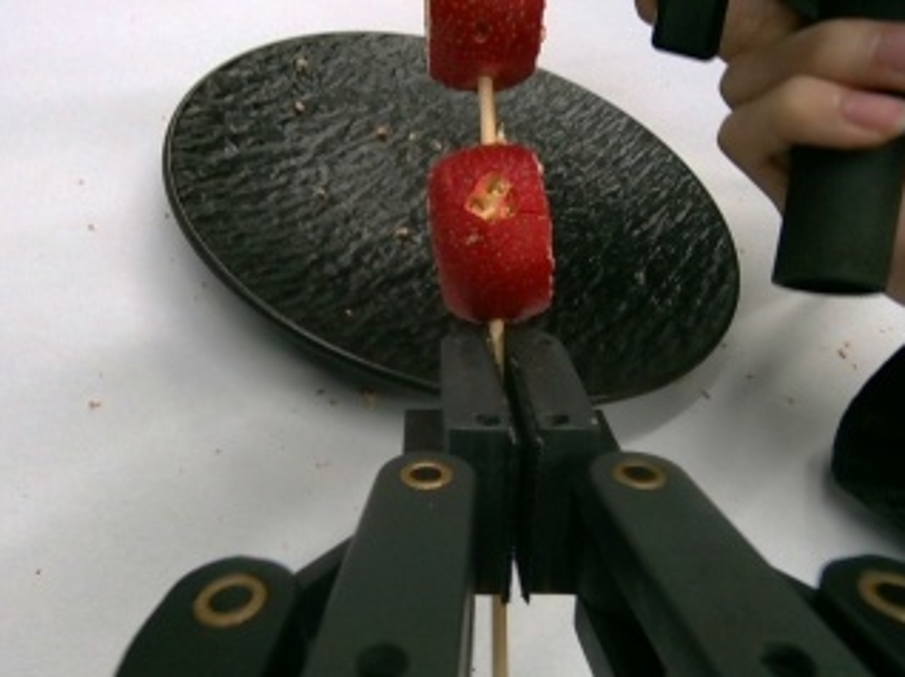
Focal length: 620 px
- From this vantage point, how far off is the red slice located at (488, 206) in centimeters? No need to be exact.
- 9 cm.
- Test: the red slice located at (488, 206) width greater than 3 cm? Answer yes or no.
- No.
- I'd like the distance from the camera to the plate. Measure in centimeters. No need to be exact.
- 24 cm.
